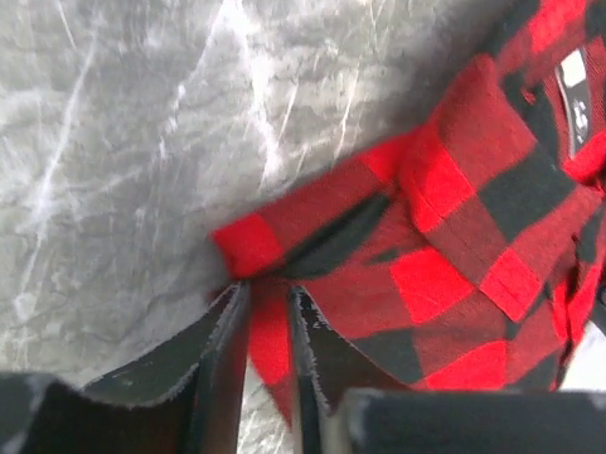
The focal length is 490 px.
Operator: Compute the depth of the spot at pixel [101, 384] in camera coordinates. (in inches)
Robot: 2.9 inches or so.
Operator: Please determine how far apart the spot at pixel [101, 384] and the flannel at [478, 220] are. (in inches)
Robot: Close to 5.2 inches.
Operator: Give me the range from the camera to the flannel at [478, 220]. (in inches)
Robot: About 6.6 inches.
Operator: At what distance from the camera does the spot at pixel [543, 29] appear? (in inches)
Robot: The spot at pixel [543, 29] sits about 6.6 inches away.
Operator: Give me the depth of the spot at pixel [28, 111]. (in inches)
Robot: It's roughly 4.3 inches from the lens.
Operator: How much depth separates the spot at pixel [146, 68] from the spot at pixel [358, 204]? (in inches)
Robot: Looks like 1.8 inches.
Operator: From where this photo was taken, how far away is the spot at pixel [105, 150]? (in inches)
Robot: Somewhere near 4.9 inches.
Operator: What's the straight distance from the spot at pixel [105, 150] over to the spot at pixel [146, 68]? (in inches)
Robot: Somewhere around 0.9 inches.
